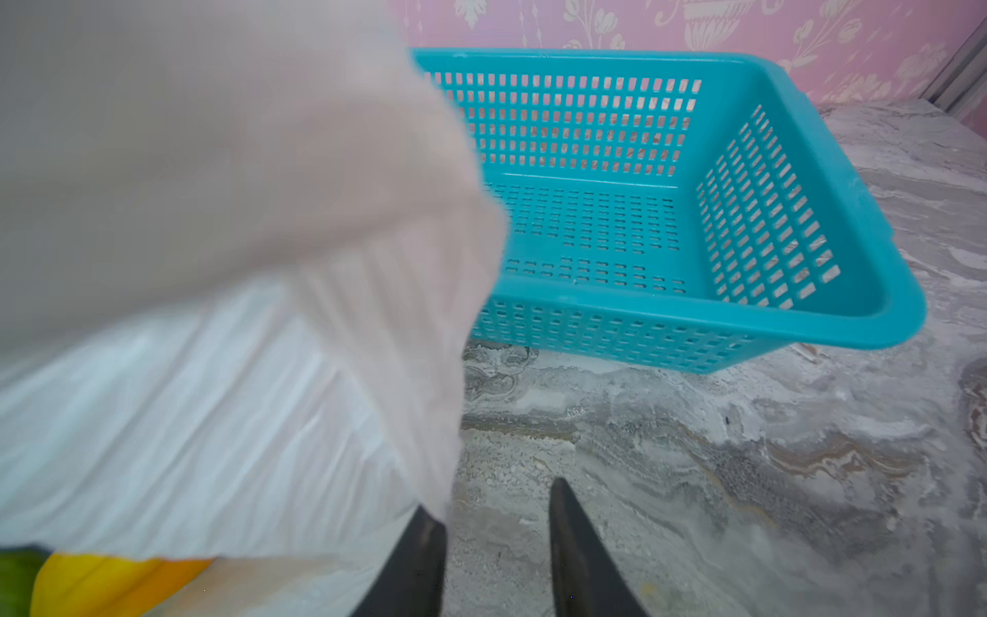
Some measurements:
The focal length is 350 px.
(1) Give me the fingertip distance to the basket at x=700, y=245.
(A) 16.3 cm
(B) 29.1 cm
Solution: (B) 29.1 cm
